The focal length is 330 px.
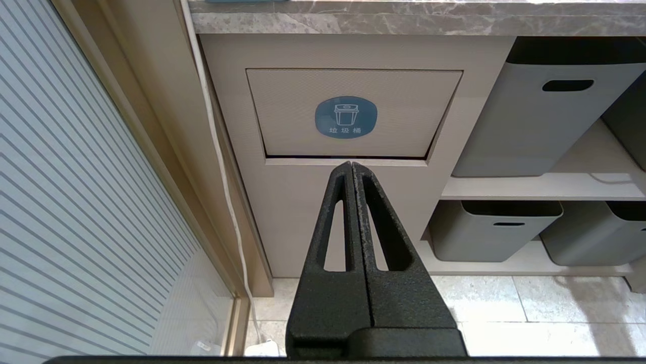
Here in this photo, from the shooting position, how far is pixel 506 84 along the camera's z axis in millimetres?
525

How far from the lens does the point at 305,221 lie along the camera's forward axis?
0.786m

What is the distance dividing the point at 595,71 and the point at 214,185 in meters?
0.648

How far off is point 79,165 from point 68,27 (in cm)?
13.1

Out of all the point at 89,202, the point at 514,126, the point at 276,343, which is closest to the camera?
the point at 89,202

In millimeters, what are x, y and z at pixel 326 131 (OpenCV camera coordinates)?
(8, -93, 567)

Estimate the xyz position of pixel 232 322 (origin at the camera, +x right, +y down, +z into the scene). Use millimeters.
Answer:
(-245, 374, 902)

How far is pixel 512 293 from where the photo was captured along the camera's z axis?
3.394 ft

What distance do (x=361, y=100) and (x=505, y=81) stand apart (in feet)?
0.771

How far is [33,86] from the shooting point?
28.1 centimetres

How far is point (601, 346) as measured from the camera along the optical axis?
940 mm

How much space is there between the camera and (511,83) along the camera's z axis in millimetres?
521

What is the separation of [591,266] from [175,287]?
1203mm

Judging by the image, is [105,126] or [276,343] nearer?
[105,126]

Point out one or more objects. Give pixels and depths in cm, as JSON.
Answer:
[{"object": "trash bin", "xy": [353, 114], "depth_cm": 53.0}]

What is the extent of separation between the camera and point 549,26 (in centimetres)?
36.6

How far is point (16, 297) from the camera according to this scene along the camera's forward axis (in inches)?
10.82
